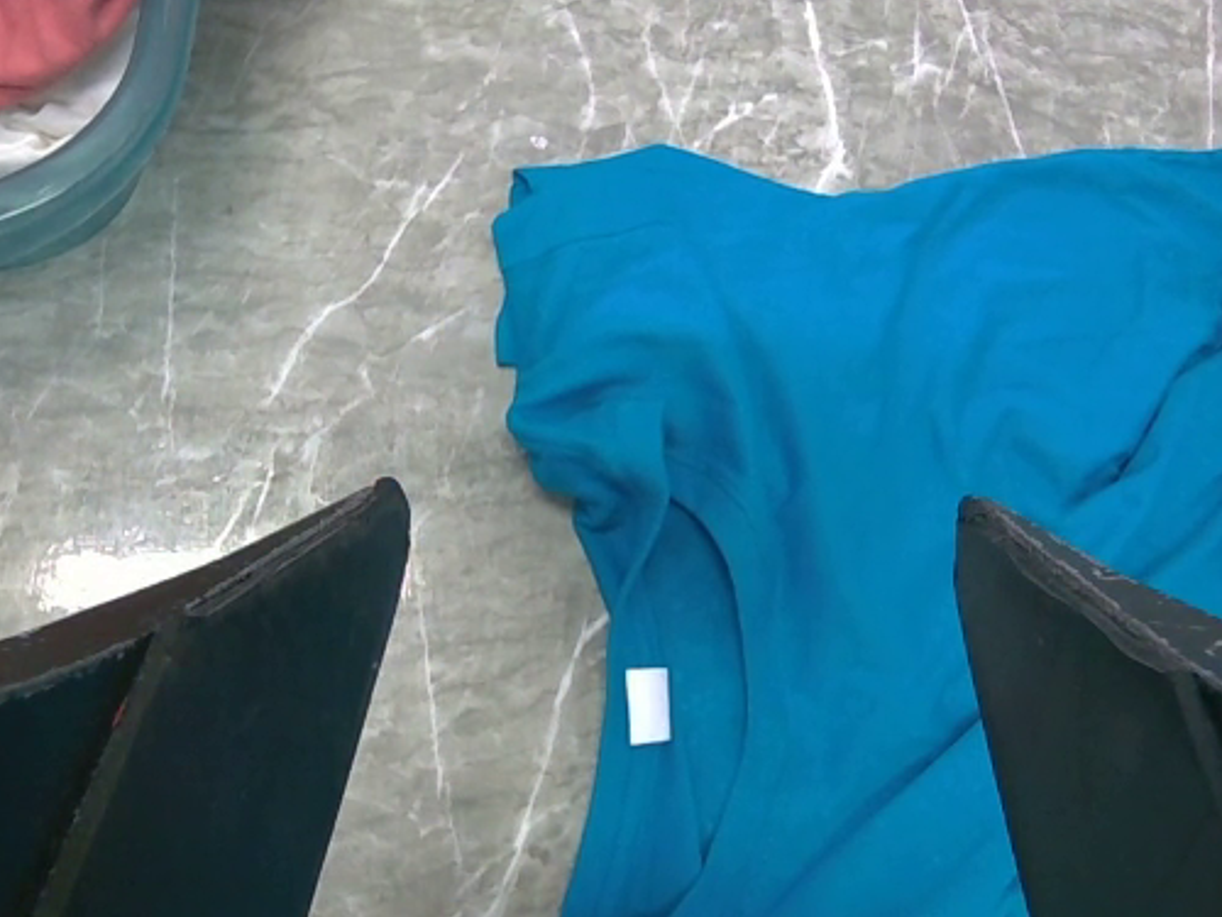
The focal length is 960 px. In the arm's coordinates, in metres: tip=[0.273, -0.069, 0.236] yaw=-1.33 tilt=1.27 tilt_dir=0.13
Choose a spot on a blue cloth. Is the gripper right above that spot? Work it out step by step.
Blue cloth: pixel (1118, 343)
Going straight down, the gripper lands at: (496, 657)
Gap right in the picture ≈ 0.293 m
Gap up in the picture ≈ 0.165 m
Picture right, in the arm's axes = (cos(yaw), sin(yaw)) = (cos(-1.33), sin(-1.33)) = (0.238, -0.971)
Picture up, in the arm's axes = (-sin(yaw), cos(yaw)) = (0.971, 0.238)
Move = gap right × picture right + gap up × picture up = 0.293 × (0.238, -0.971) + 0.165 × (0.971, 0.238) = (0.230, -0.245) m
Target = tip + move = (0.273, -0.069) + (0.230, -0.245) = (0.503, -0.314) m
Distance to move = √(0.230² + (-0.245)²) = 0.336 m
Lined up (within 0.02 m)? 0.336 ≥ 0.02, so no
